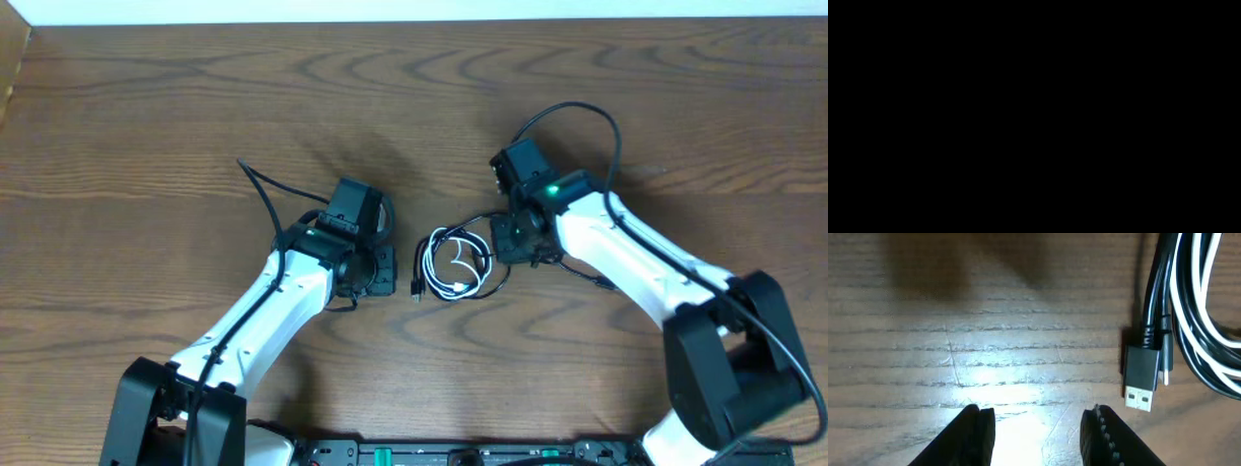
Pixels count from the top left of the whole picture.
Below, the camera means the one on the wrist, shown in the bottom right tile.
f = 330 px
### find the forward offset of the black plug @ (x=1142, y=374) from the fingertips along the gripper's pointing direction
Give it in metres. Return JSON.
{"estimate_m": 0.047}

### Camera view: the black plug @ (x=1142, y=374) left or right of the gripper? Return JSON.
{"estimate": "right"}

